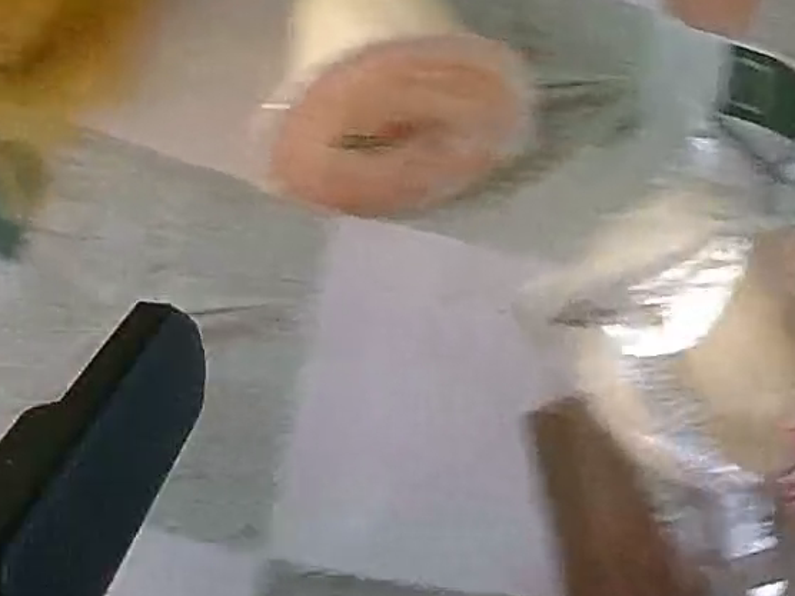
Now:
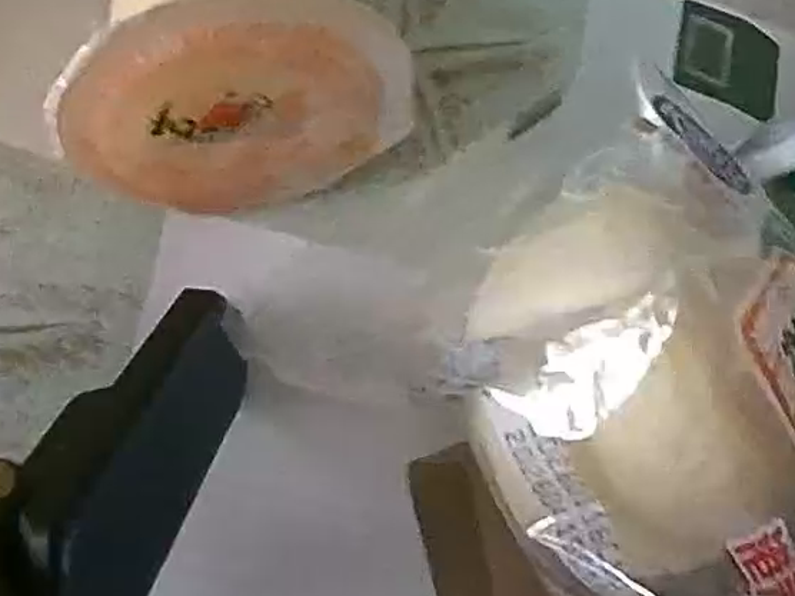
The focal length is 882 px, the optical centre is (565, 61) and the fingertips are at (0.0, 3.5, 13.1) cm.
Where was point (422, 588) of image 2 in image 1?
[538, 519]
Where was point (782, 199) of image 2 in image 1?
out of view
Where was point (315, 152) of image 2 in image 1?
[455, 165]
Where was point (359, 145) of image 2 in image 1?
[488, 159]
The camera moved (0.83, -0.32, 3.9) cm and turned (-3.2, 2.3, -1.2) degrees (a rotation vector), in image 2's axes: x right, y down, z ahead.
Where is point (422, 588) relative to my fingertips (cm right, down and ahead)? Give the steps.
Same point in image 1: (538, 519)
Lens distortion: too large to triangulate
Depth ≈ 11.5 cm
Right of the camera ≈ -2.2 cm
Down from the camera ≈ 8.0 cm
Offset = (right, down, depth) - fingertips = (-2.2, 8.0, 11.5) - (0.0, 3.5, 13.1) = (-2.2, 4.5, -1.6) cm
Between the fingers? no
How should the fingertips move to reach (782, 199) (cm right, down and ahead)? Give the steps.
Same point in image 1: out of view, so can't triangulate
Depth ≈ 15.4 cm
Right of the camera = (x - centre x) × depth / focal length = (782 - 565) × 15.4 / 882 = 3.8 cm
Down from the camera = (y - centre y) × depth / focal length = (199 - 61) × 15.4 / 882 = 2.4 cm
Offset = (right, down, depth) - fingertips = (3.8, 2.4, 15.4) - (0.0, 3.5, 13.1) = (3.8, -1.1, 2.3) cm
Between the fingers? no
